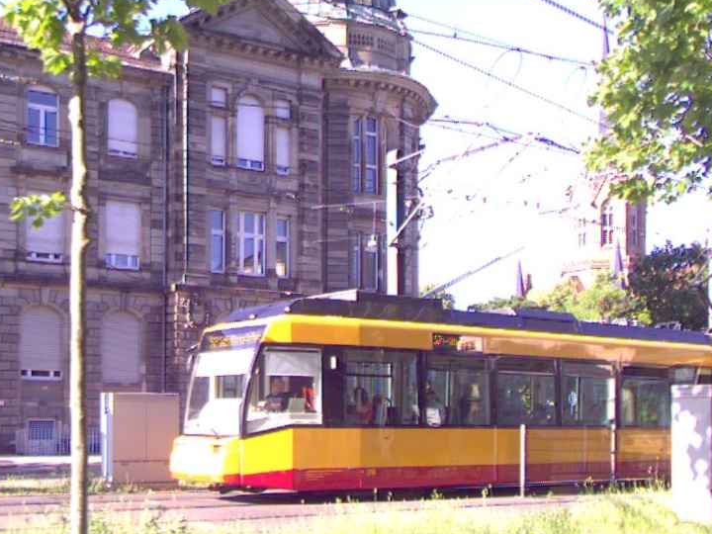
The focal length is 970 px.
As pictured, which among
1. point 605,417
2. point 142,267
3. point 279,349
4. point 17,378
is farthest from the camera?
point 142,267

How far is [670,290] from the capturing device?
68669 millimetres

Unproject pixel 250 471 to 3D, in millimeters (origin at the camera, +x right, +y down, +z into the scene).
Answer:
(-1654, 3090, 15236)

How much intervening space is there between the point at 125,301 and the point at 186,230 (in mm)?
3830

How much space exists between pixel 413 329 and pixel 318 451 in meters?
2.82

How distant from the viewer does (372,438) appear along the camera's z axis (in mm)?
16401

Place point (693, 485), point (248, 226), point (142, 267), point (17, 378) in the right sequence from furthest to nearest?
point (248, 226) → point (142, 267) → point (17, 378) → point (693, 485)

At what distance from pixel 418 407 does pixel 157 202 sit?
2343 cm

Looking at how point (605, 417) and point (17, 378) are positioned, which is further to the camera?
point (17, 378)

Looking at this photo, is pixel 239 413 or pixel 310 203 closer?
pixel 239 413

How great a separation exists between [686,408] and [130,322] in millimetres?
30365

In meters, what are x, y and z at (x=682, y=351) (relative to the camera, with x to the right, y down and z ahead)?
(6.81, 1.80, 22.35)

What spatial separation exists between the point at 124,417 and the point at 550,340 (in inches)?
325

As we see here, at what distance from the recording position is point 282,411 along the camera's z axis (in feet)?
51.6

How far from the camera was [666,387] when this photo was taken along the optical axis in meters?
12.8

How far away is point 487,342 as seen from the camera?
18.5 m

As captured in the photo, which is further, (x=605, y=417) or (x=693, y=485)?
(x=605, y=417)

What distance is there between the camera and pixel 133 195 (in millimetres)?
40687

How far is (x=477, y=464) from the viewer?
58.8ft

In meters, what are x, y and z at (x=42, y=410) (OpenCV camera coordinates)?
(-12.40, 5.35, 36.96)

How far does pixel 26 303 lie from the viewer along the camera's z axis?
3715 centimetres

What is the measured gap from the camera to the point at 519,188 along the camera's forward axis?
2143 centimetres

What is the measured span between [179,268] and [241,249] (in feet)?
28.0
